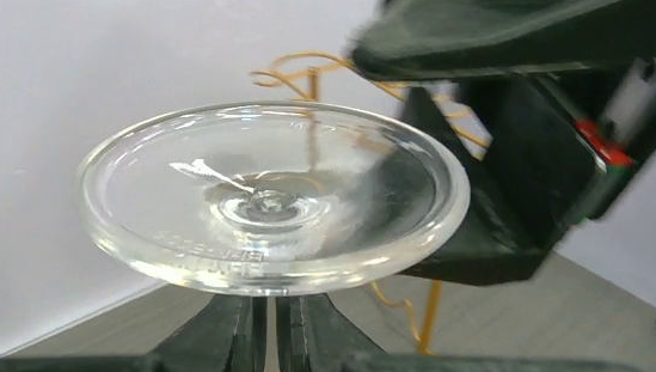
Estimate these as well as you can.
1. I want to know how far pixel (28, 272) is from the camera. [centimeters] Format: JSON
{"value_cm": 61.0}
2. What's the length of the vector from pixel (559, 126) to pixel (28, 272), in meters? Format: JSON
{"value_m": 0.640}
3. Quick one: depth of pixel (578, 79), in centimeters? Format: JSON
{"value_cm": 18.0}
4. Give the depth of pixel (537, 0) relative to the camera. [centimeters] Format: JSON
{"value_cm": 14.0}
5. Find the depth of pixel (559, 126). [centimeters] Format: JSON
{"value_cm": 17.5}
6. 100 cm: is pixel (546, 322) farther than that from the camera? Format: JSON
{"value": false}
